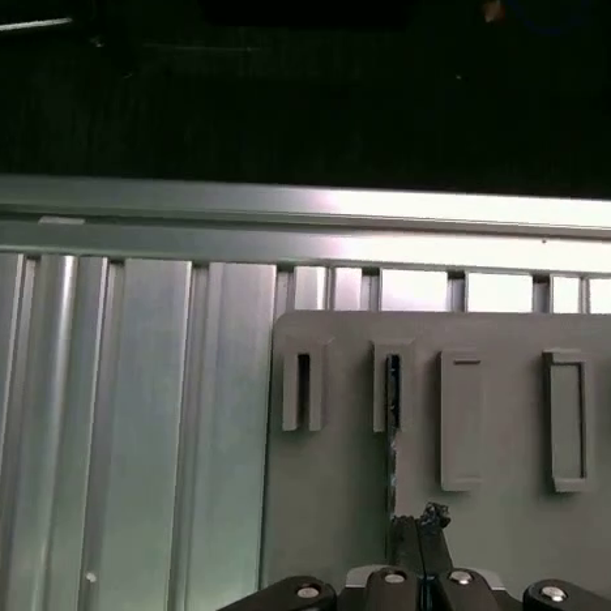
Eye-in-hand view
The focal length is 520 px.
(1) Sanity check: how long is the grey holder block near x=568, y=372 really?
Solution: Along its longest axis, the grey holder block near x=568, y=372 measures 0.059 metres.
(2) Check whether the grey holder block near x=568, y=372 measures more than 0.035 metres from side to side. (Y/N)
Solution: N
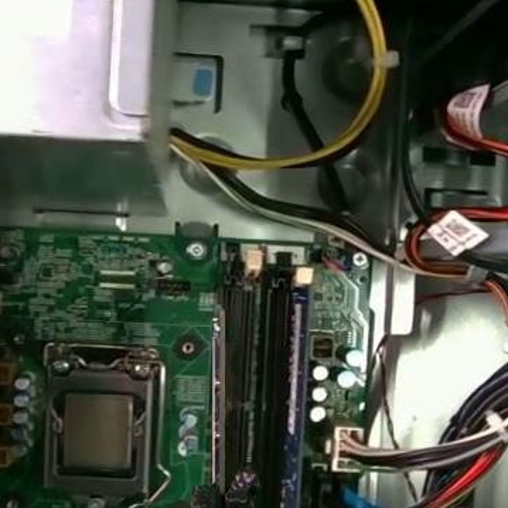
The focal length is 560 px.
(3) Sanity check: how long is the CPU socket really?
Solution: Along its longest axis, the CPU socket measures 0.066 metres.
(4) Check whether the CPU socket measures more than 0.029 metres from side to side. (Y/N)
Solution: Y
